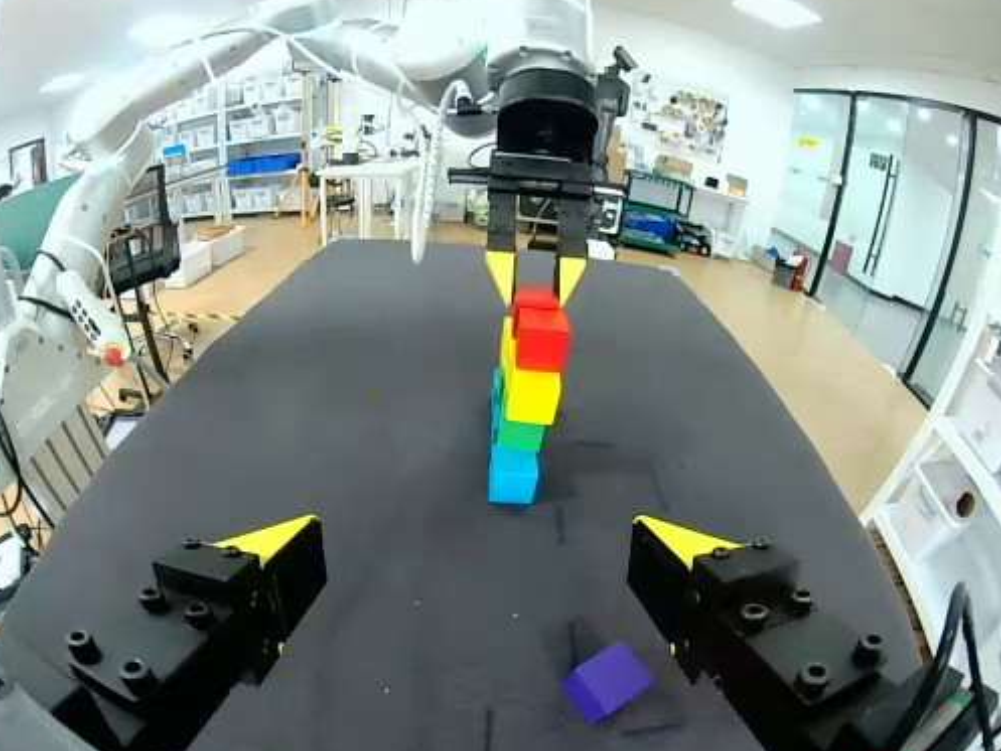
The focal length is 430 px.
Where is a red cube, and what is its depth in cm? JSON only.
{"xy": [544, 333], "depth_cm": 25.4}
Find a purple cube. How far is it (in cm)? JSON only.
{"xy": [611, 679], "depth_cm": 15.6}
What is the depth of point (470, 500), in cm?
28.8
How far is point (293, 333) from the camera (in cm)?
45.9
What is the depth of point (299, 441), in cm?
31.6
